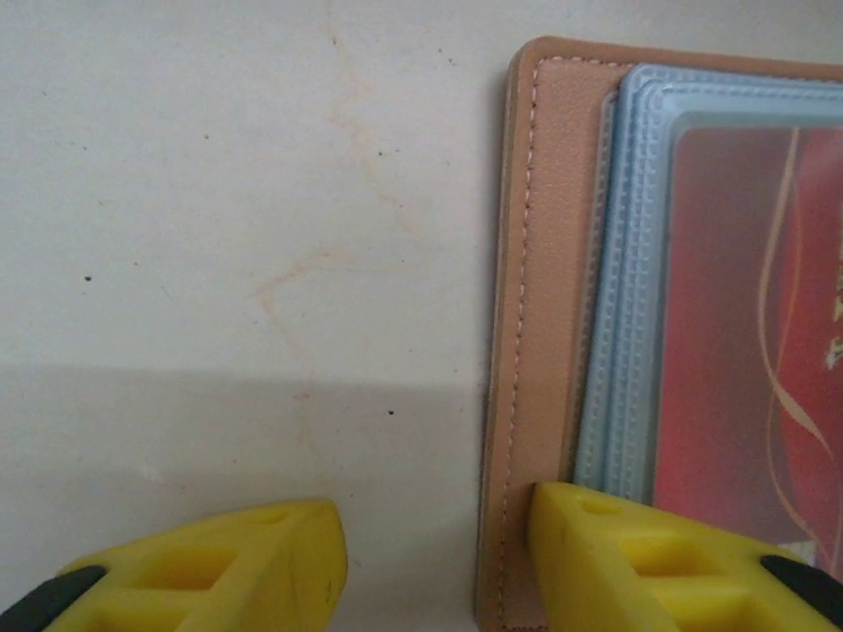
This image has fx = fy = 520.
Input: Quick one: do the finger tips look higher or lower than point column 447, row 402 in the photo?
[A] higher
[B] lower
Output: [B]
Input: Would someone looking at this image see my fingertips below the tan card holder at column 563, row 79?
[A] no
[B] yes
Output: [B]
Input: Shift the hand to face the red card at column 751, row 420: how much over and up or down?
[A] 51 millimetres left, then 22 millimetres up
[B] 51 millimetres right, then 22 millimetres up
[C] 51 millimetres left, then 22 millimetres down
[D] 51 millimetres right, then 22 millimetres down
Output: [B]
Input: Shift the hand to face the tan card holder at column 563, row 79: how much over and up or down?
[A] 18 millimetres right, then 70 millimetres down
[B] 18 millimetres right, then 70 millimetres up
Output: [B]
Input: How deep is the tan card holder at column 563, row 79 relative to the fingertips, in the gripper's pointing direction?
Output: 8 millimetres
